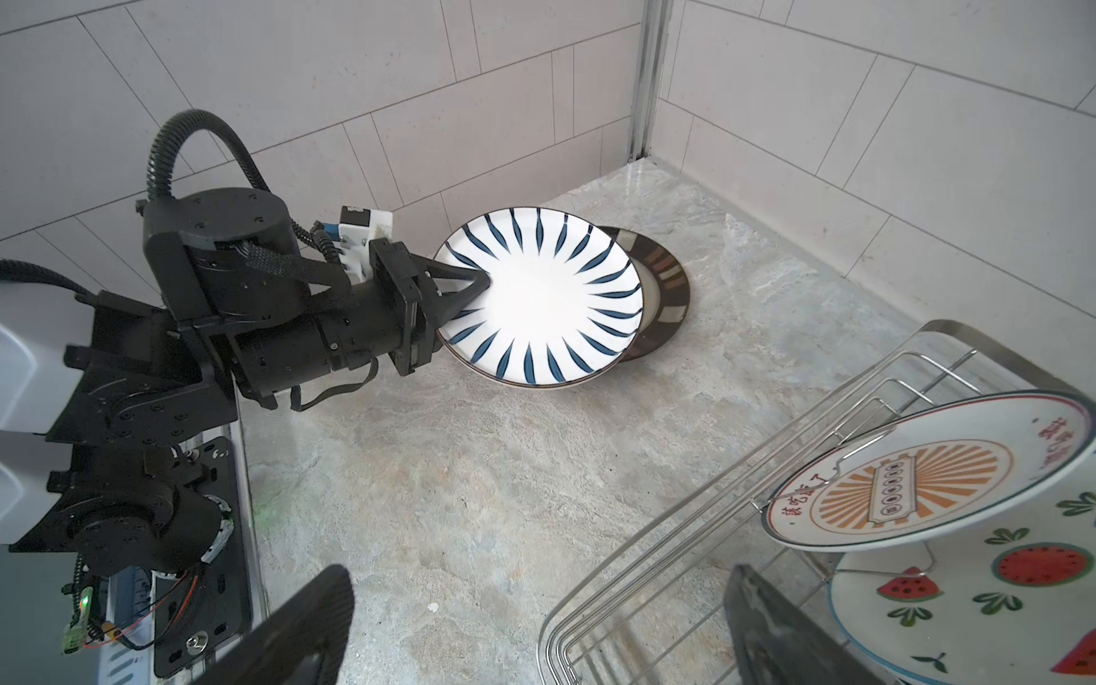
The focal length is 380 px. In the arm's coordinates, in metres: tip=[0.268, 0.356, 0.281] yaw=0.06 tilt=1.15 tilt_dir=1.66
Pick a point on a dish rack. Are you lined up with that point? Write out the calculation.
Dish rack: at (969, 335)
Going straight down, the gripper lands at: (550, 666)
Gap right in the image ≈ 0.340 m
Gap up in the image ≈ 0.183 m
Image right, in the arm's axes = (cos(yaw), sin(yaw)) = (cos(0.06), sin(0.06)) = (0.998, 0.060)
Image up, in the arm's axes = (-sin(yaw), cos(yaw)) = (-0.060, 0.998)
Move = gap right · image right + gap up · image up = 0.340 · (0.998, 0.060) + 0.183 · (-0.060, 0.998) = (0.328, 0.203) m
Target = tip + move = (0.268, 0.356) + (0.328, 0.203) = (0.596, 0.559) m
Length of the move = √(0.328² + 0.203²) = 0.386 m
Lined up (within 0.02 m)? 0.386 ≥ 0.02, so no
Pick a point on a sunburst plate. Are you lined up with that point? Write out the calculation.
Sunburst plate: at (907, 474)
Going straight down, the gripper lands at: (550, 666)
Gap right in the image ≈ 0.256 m
Gap up in the image ≈ 0.092 m
Image right, in the arm's axes = (cos(yaw), sin(yaw)) = (cos(0.06), sin(0.06)) = (0.998, 0.060)
Image up, in the arm's axes = (-sin(yaw), cos(yaw)) = (-0.060, 0.998)
Move = gap right · image right + gap up · image up = 0.256 · (0.998, 0.060) + 0.092 · (-0.060, 0.998) = (0.250, 0.107) m
Target = tip + move = (0.268, 0.356) + (0.250, 0.107) = (0.518, 0.463) m
Length of the move = √(0.250² + 0.107²) = 0.272 m
Lined up (within 0.02 m)? 0.272 ≥ 0.02, so no
